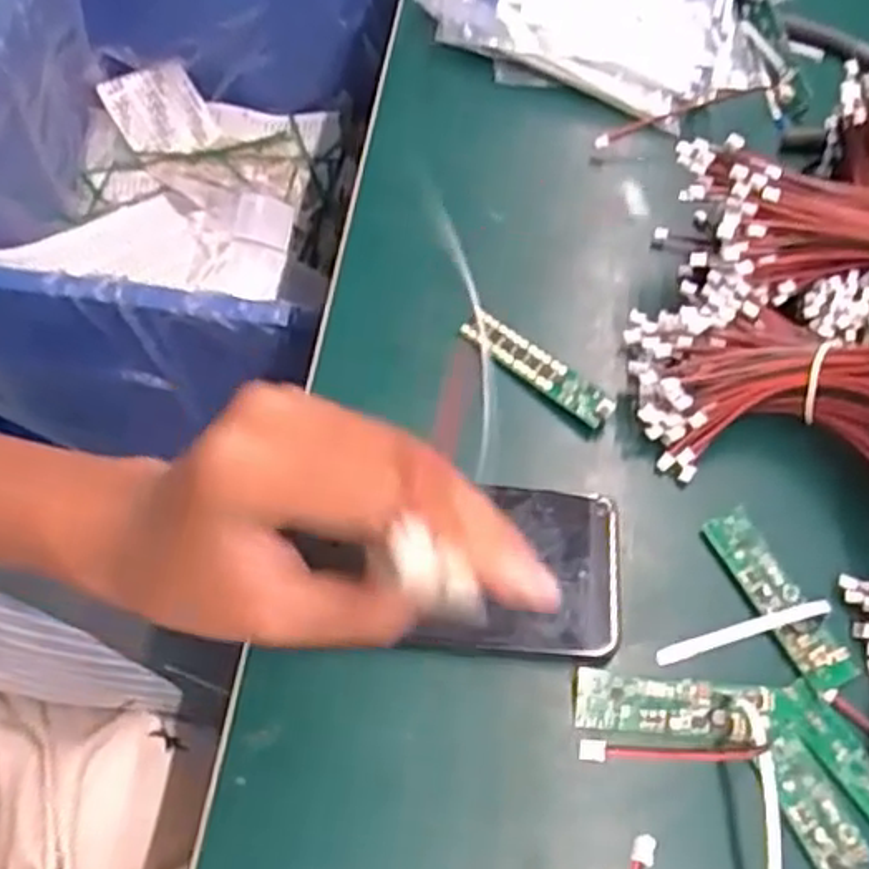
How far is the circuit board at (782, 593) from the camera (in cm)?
39.6
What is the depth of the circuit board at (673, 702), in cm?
36.3
